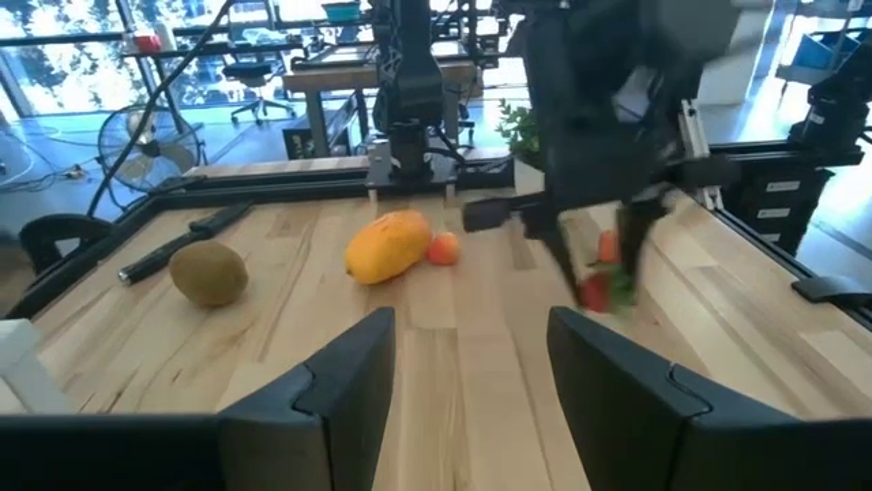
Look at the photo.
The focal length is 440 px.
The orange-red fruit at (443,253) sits 13.2 inches from the gripper's fingertips.
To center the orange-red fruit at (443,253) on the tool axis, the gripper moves 0.3 inches left and 3.9 inches down.
